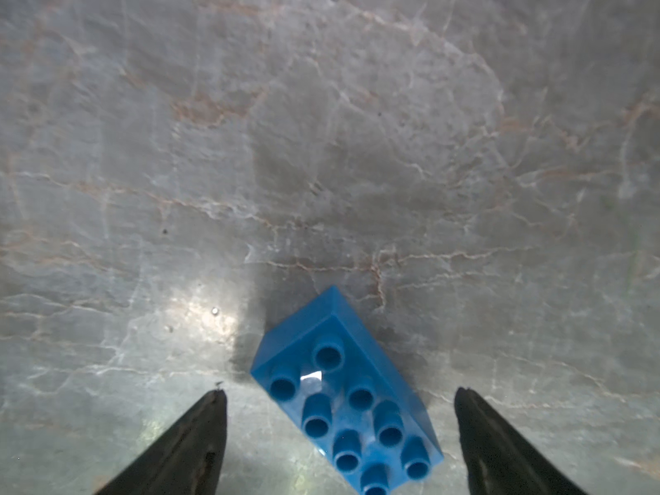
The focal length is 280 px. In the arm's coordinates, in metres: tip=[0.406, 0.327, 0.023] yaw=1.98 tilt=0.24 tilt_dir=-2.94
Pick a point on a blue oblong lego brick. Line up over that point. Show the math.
Blue oblong lego brick: at (346, 402)
Going straight down, the gripper lands at: (344, 405)
Gap right in the picture ≈ 0.000 m
Gap up in the picture ≈ 0.010 m
Picture right, in the arm's axes = (cos(yaw), sin(yaw)) = (cos(1.98), sin(1.98)) = (-0.398, 0.917)
Picture up, in the arm's axes = (-sin(yaw), cos(yaw)) = (-0.917, -0.398)
Move = gap right × picture right + gap up × picture up = 0.000 × (-0.398, 0.917) + 0.010 × (-0.917, -0.398) = (-0.009, -0.004) m
Target = tip + move = (0.406, 0.327) + (-0.009, -0.004) = (0.397, 0.323) m
Length of the move = √((-0.009)² + (-0.004)²) = 0.010 m
Lined up already (within 0.02 m)? 0.010 < 0.02, so yes
